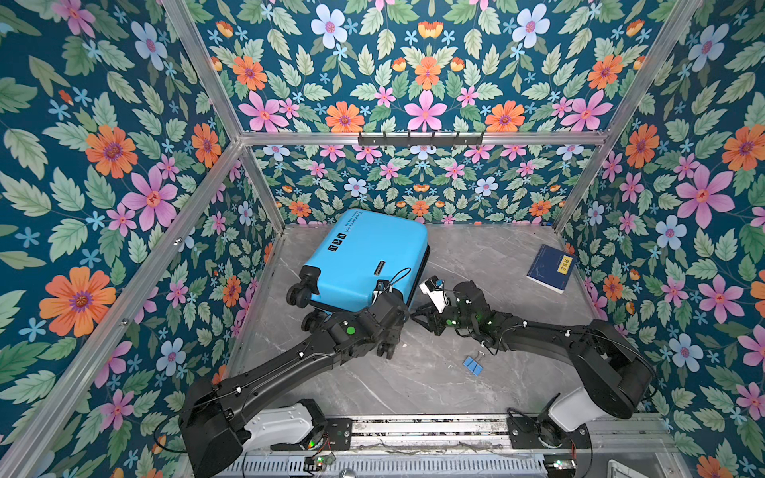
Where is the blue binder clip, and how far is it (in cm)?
(473, 365), 84.7 cm
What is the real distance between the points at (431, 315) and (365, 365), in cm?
28.3
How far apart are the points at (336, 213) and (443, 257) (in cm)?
47.3
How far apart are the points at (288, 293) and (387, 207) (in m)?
0.55
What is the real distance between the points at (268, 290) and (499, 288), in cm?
82.6
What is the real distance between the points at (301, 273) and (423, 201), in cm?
57.4
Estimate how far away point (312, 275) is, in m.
0.80
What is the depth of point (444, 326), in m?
0.77
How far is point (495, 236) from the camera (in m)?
1.20
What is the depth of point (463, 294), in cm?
68.2
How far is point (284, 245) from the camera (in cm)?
118.4
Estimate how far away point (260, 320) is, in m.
0.96
